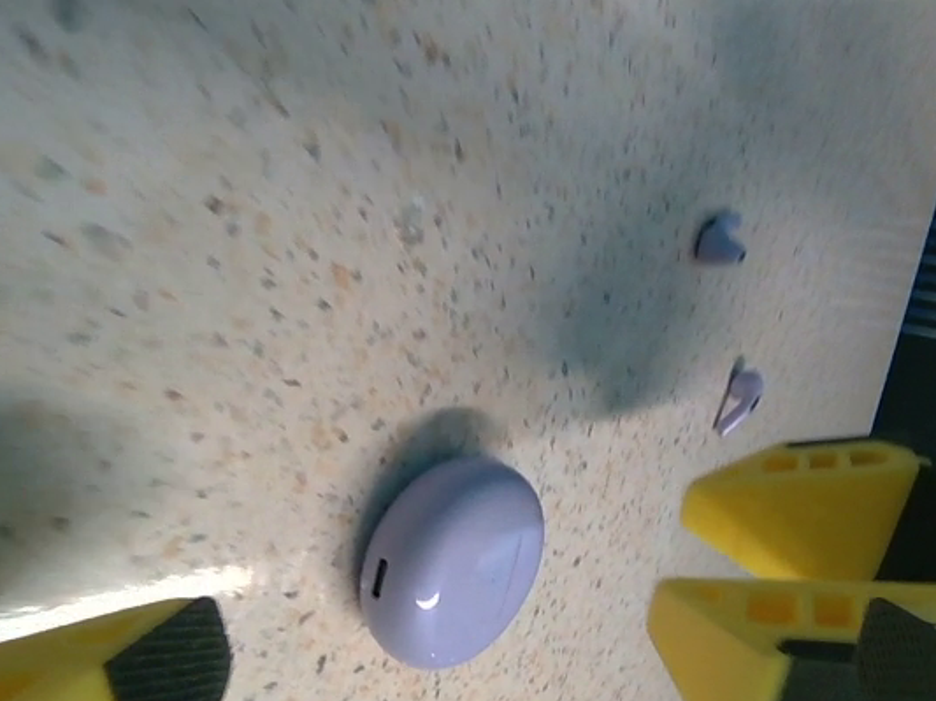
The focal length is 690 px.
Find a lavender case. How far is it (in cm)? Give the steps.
Pixel: (448, 561)
Endpoints: (388, 650), (515, 472)
Size in the image = sqrt((515 - 388)**2 + (650 - 472)**2) = 219 px
Actual size ~ 4.7 cm
Depth = focal length * actual size / size in the image = 690 * 4.7 / 219 = 14.8 cm
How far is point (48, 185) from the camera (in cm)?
8.6
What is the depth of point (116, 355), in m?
0.10
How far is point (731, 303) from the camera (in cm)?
28.5
